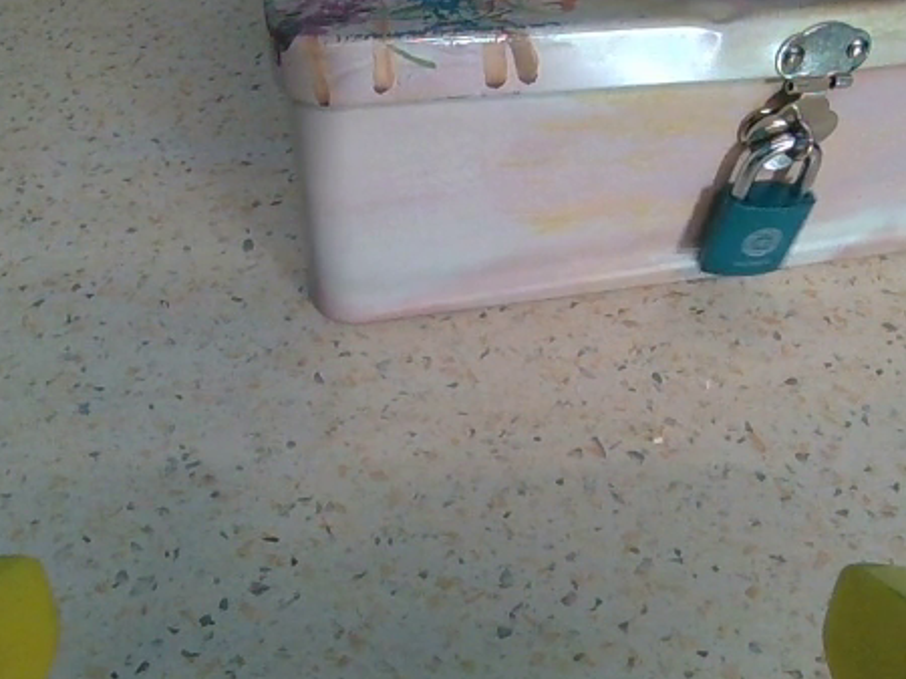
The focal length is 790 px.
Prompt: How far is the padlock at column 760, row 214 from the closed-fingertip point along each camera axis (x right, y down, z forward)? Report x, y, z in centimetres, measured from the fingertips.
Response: (8.5, -6.0, 10.9)

